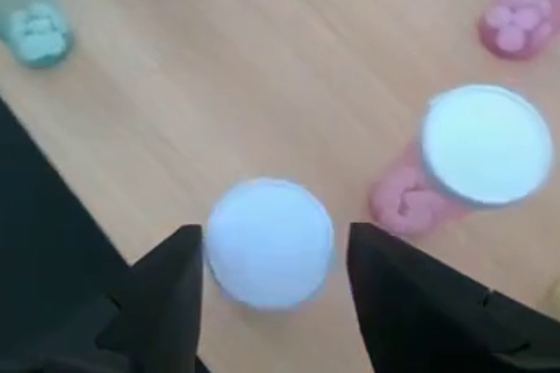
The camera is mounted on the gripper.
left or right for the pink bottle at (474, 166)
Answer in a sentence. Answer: Aligning the TCP with the pink bottle at (474, 166) requires a shift to the right.
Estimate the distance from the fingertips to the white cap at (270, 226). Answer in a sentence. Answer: The white cap at (270, 226) is located 0.007 meters from the end effector's fingertips.
